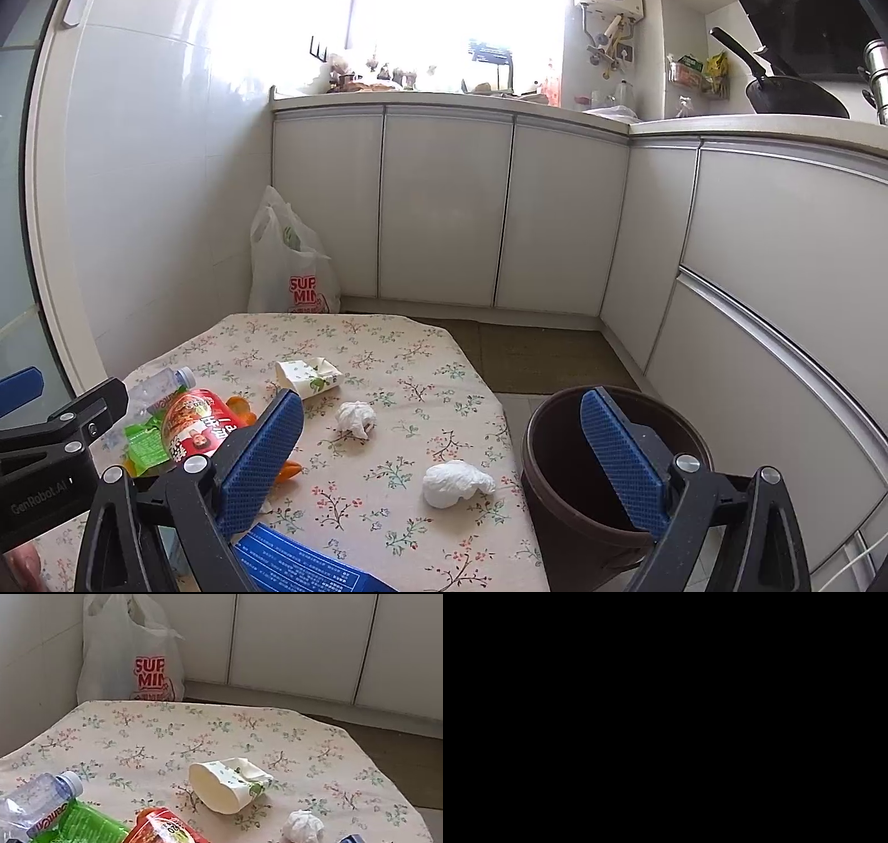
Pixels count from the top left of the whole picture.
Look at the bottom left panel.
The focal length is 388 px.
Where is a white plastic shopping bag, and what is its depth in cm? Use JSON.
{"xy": [122, 642], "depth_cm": 94.9}
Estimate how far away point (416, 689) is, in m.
1.055
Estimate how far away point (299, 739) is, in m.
0.597
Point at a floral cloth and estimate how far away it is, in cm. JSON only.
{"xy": [203, 737], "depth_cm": 58.9}
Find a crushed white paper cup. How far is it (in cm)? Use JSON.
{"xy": [229, 782], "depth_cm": 43.2}
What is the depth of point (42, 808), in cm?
37.3
